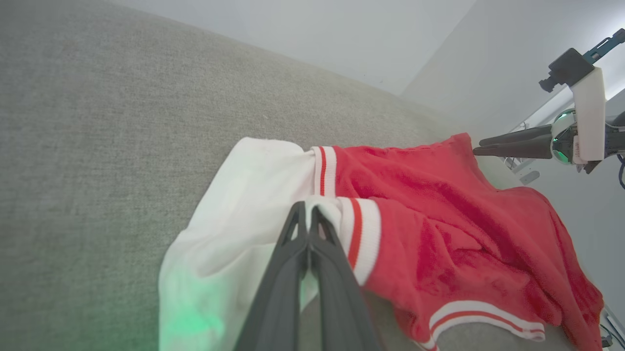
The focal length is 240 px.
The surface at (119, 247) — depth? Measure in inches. Roughly 3.9in
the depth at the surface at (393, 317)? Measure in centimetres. Roughly 13.9cm
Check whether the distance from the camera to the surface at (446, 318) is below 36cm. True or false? True
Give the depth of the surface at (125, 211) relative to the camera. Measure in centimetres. Roughly 10.8cm
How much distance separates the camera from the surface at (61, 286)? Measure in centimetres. Roughly 8.4cm
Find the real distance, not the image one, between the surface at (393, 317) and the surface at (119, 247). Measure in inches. Roughly 5.7in
